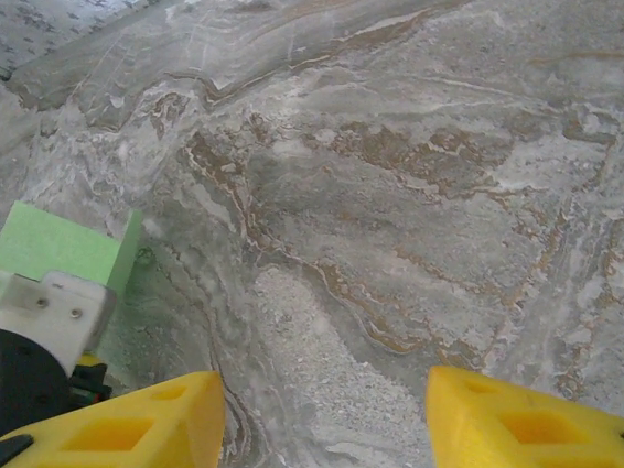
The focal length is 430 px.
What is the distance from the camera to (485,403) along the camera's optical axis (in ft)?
0.24

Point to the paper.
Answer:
(60, 243)

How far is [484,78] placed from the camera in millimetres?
262

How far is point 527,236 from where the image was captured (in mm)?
230

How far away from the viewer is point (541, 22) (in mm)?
251

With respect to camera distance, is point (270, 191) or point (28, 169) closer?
point (270, 191)

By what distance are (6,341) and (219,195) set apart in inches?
7.79

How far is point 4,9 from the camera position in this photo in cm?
55.5

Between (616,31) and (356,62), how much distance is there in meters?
0.16

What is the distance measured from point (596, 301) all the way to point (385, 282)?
112 millimetres

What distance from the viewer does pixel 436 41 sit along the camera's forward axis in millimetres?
286

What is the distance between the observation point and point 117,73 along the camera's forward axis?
49.5 centimetres

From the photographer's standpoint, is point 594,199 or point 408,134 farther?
point 408,134

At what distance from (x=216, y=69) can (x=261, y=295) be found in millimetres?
223

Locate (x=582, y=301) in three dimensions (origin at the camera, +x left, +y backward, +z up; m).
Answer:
(-0.135, -0.210, -0.033)

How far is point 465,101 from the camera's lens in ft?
0.87

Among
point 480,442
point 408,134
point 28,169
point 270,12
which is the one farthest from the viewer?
point 28,169

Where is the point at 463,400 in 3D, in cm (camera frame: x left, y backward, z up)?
(-2.6, -7.3, -2.9)
